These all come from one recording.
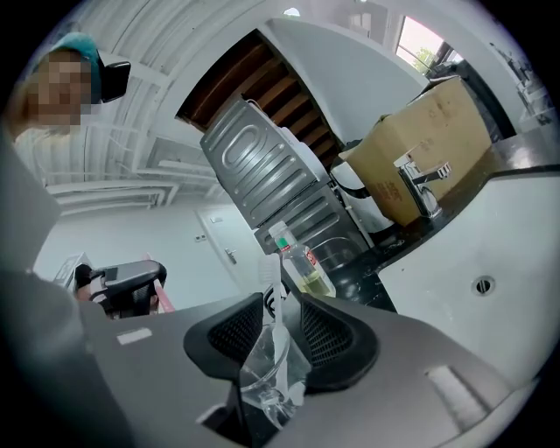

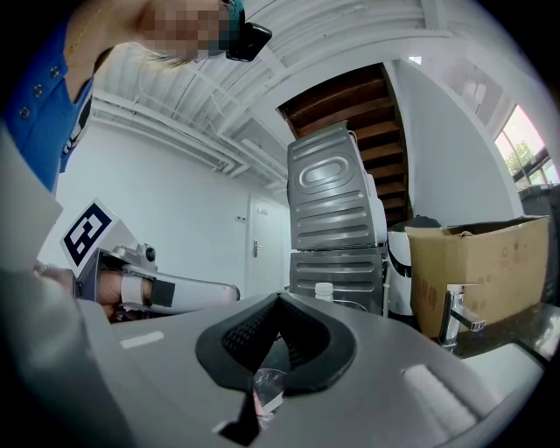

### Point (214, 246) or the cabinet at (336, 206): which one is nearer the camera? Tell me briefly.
Should be the cabinet at (336, 206).

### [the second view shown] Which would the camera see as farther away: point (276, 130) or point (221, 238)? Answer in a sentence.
Point (221, 238) is more distant.

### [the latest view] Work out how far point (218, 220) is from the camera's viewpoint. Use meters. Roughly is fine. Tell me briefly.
Around 2.0 m.

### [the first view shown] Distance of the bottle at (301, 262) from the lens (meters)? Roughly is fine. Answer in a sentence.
I'd say 0.3 m.

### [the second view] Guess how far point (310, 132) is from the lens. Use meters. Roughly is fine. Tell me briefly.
1.4 m or so.

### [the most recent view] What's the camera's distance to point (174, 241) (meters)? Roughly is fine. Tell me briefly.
Somewhere near 1.4 m.

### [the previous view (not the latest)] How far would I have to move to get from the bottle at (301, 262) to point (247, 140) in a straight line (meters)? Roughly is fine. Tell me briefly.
Close to 0.8 m.

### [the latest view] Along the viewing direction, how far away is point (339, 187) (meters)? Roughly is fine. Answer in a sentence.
I'd say 0.7 m.

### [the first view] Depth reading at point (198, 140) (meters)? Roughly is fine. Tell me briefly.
Roughly 1.4 m from the viewpoint.

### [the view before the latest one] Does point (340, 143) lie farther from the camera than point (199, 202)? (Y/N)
N

